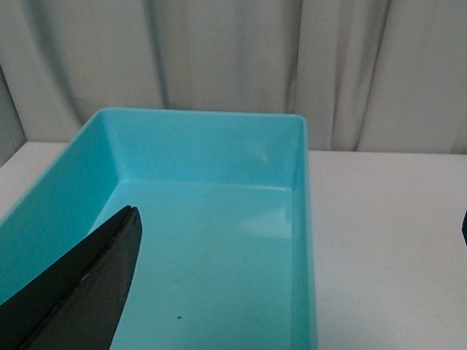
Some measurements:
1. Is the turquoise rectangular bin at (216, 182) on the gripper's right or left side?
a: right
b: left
b
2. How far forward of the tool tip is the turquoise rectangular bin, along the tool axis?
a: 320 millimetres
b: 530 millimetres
a
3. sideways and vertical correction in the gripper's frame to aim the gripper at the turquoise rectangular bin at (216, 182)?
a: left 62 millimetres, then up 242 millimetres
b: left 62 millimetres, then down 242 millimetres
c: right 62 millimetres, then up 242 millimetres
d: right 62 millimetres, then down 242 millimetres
b
